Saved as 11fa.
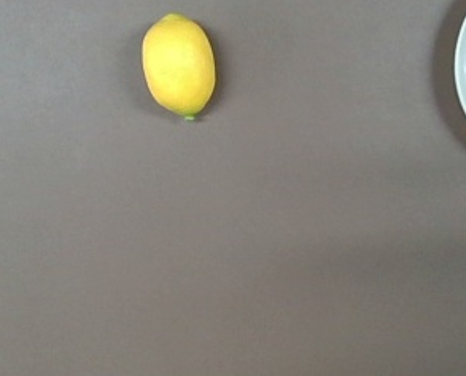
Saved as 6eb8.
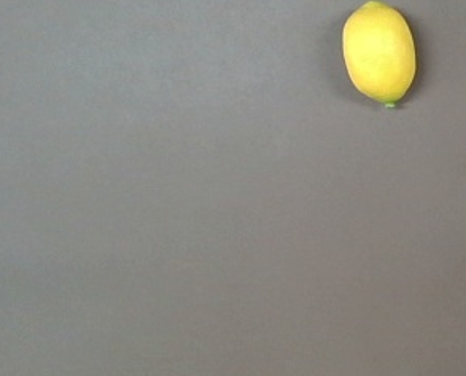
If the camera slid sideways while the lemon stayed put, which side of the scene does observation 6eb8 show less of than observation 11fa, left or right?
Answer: right
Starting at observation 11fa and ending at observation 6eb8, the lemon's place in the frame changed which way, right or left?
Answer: right
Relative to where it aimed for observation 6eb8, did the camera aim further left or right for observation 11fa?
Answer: right
